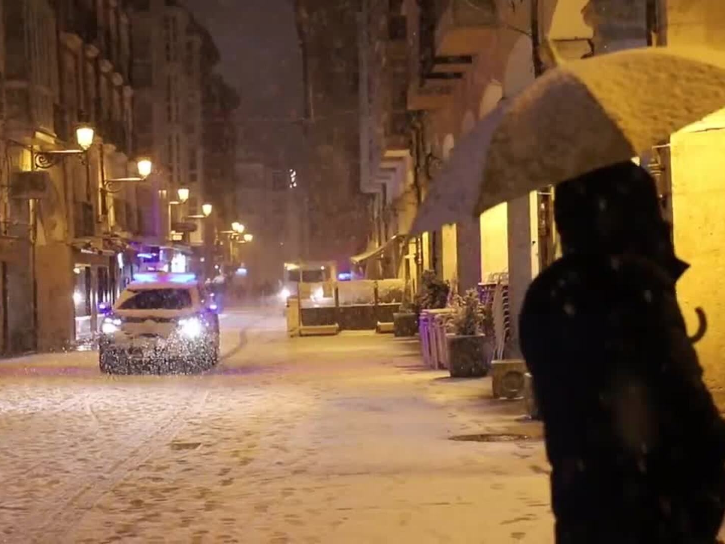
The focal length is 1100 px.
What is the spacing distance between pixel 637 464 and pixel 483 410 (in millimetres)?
11465

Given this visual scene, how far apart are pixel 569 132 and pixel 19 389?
17.0 metres

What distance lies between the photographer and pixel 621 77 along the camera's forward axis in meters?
3.37

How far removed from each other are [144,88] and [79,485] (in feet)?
176

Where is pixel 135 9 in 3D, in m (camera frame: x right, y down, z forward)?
(-13.16, -15.20, 63.87)

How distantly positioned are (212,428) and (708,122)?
6.56m

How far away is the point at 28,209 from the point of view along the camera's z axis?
31624 millimetres

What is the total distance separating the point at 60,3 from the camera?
35358 millimetres

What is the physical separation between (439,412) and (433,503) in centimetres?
594

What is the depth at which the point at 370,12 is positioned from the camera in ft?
158

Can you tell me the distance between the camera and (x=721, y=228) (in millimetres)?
9766

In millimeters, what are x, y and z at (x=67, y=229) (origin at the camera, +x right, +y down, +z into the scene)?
(-9526, -1356, 35515)

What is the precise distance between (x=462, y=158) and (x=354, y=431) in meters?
9.12

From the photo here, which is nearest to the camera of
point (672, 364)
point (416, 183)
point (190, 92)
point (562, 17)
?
point (672, 364)

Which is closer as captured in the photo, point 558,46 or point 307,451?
point 307,451

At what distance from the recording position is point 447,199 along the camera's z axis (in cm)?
356

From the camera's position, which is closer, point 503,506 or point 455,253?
point 503,506

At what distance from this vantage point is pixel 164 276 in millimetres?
32658

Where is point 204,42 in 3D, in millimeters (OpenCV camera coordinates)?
(-11267, -16318, 78382)

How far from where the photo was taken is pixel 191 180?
7157 centimetres

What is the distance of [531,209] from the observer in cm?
1742

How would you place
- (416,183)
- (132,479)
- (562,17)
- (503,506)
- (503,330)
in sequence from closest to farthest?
(503,506), (132,479), (562,17), (503,330), (416,183)

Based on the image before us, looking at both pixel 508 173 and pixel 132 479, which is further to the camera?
pixel 132 479
